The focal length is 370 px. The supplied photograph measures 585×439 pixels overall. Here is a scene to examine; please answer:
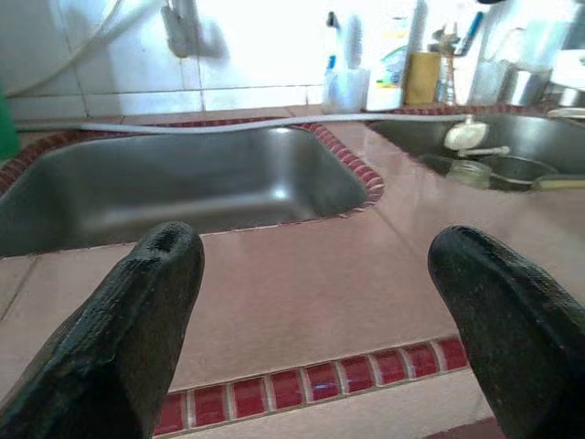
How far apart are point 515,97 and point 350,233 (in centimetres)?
62.2

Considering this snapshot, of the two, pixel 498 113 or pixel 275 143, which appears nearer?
pixel 275 143

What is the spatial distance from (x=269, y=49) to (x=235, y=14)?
0.077m

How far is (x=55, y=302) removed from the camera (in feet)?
0.779

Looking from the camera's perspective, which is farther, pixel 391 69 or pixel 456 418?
pixel 391 69

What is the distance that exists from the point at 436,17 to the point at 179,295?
76.5 centimetres

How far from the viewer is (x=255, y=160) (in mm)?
622

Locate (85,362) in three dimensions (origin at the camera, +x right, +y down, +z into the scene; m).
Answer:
(-0.031, 0.022, 0.054)

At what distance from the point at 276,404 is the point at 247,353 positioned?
33mm

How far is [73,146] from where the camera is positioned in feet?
1.726

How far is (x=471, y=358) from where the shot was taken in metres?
0.084

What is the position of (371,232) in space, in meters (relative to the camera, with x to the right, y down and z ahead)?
(0.065, 0.013, 0.312)

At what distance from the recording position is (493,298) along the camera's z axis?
7.4 cm

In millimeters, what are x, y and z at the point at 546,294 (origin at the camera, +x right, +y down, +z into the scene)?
(45, 14, 66)

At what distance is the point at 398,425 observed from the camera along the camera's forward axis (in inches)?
8.60

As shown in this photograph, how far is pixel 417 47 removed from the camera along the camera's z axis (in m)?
0.694

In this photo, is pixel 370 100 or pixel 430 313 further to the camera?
pixel 370 100

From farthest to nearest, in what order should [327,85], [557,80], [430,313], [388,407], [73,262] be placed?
[557,80] → [327,85] → [73,262] → [430,313] → [388,407]

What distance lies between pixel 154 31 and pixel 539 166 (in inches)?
28.49

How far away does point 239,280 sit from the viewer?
0.257 meters

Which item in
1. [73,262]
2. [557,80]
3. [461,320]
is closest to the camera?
[461,320]

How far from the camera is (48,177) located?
49.1 cm

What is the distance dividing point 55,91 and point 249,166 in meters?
0.323
